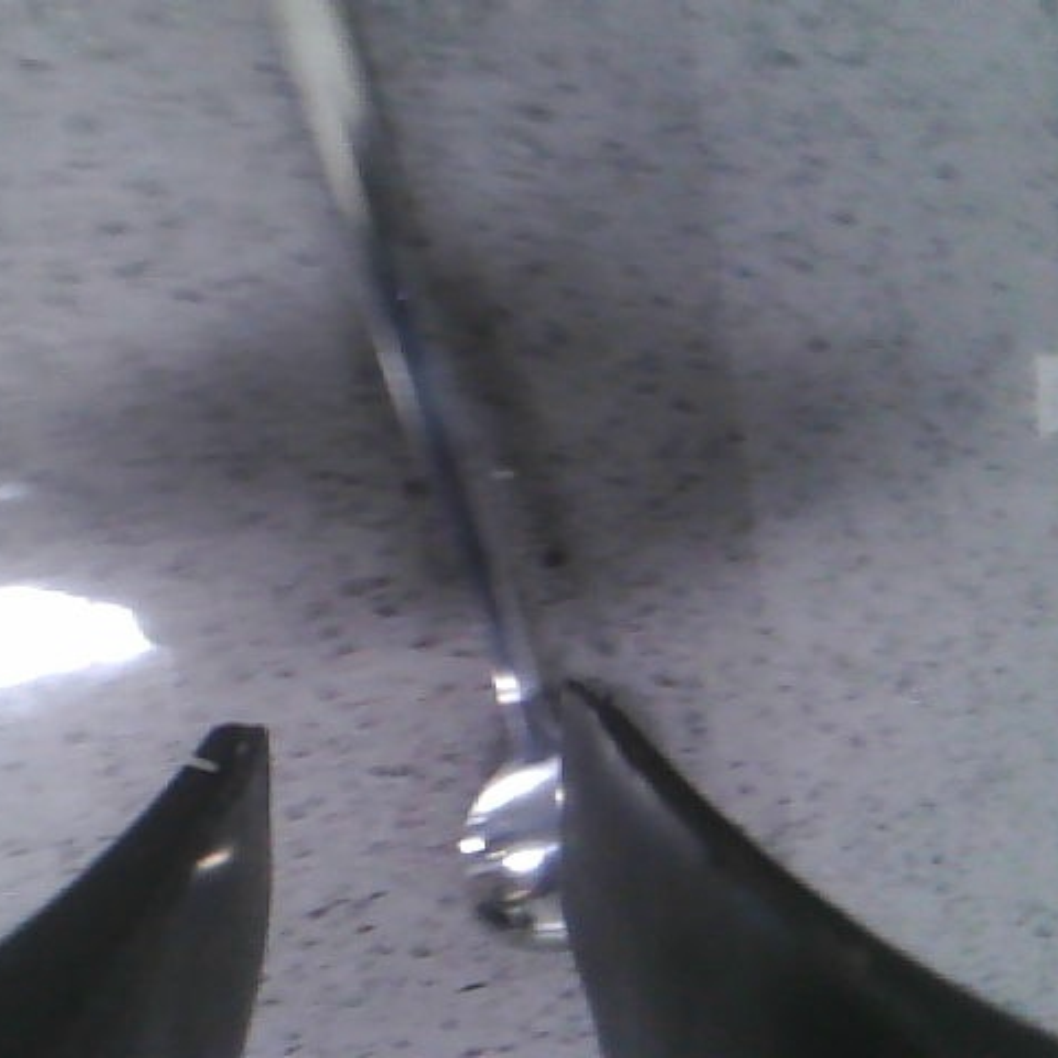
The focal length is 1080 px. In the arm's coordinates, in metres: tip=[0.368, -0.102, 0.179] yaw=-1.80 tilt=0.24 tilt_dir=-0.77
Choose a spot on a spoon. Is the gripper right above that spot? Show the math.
Spoon: pixel (508, 847)
Spot straight below the gripper: (373, 634)
Gap right in the image ≈ 0.023 m
Gap up in the image ≈ -0.041 m
Image right, in the arm's axes = (cos(yaw), sin(yaw)) = (cos(-1.80), sin(-1.80)) = (-0.227, -0.974)
Image up, in the arm's axes = (-sin(yaw), cos(yaw)) = (0.974, -0.227)
Move = gap right * image right + gap up * image up = 0.023 * (-0.227, -0.974) + (-0.041) * (0.974, -0.227) = (-0.045, -0.013) m
New position = tip + move = (0.368, -0.102) + (-0.045, -0.013) = (0.323, -0.115) m
Length of the move = sqrt((-0.045)^2 + (-0.013)^2) = 0.047 m
Lined up (within 0.02 m)? 0.047 >= 0.02, so no
